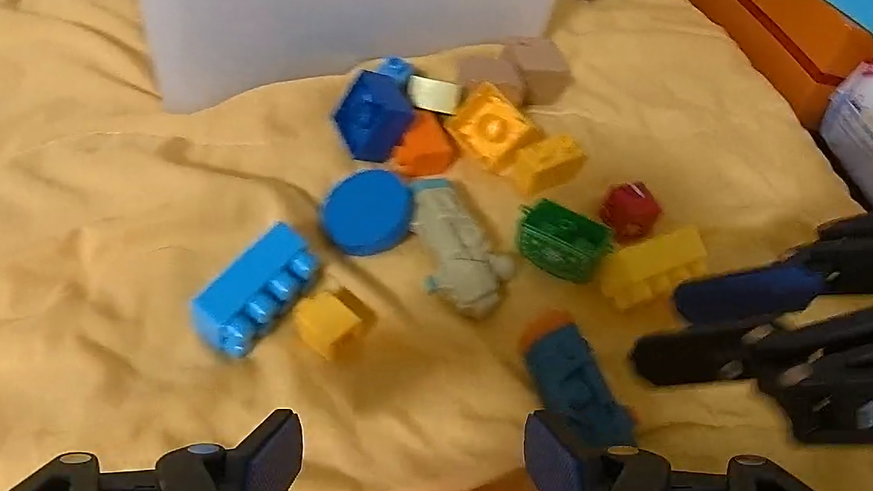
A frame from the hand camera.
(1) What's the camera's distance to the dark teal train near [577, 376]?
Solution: 197 millimetres from the camera.
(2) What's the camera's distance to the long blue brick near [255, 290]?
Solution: 193 millimetres from the camera.
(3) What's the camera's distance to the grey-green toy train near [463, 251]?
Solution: 222 millimetres from the camera.
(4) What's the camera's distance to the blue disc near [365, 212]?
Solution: 232 millimetres from the camera.
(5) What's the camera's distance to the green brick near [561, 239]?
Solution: 230 millimetres from the camera.
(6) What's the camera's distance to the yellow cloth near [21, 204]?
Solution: 218 millimetres from the camera.
